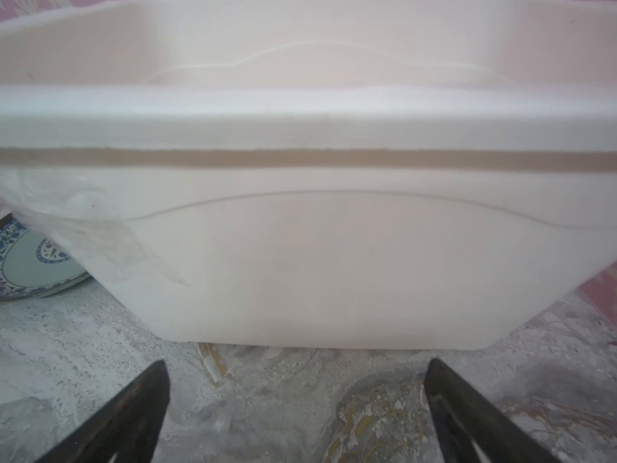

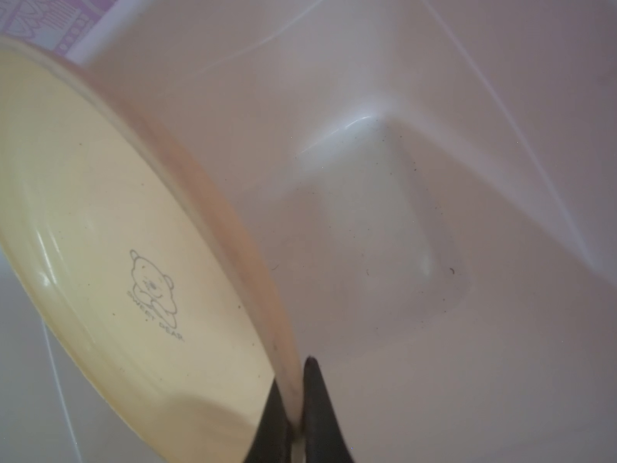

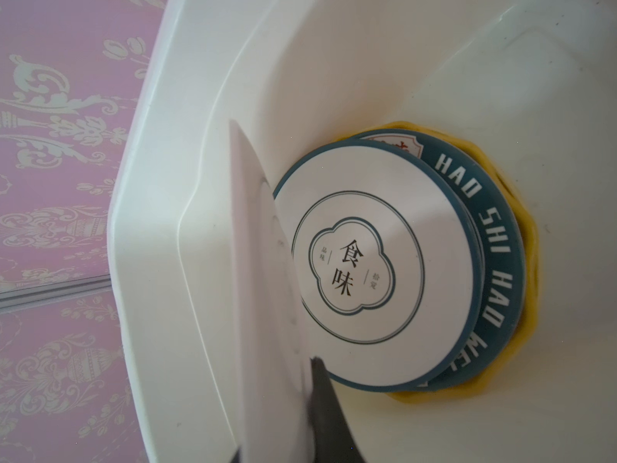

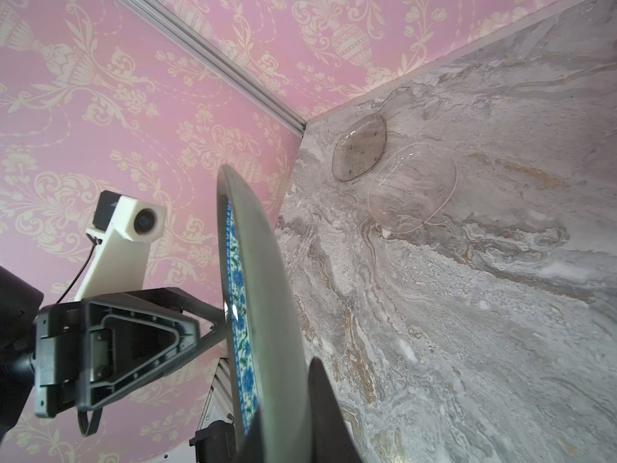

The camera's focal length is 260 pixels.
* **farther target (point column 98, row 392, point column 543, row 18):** Point column 543, row 18
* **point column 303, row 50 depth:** 60.4 centimeters
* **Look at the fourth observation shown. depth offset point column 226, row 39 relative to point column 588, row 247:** 35.9 centimeters
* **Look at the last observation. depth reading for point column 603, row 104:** 30.7 centimeters
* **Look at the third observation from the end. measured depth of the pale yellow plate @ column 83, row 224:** 12.9 centimeters
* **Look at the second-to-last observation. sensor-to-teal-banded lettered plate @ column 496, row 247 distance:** 15.4 centimeters
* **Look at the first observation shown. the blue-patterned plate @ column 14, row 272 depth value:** 23.1 centimeters
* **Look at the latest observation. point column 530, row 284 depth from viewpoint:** 30.4 centimeters
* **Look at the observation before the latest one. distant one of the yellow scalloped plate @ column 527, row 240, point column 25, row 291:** Point column 25, row 291
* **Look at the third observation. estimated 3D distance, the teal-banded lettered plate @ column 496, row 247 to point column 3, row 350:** 99.8 centimeters
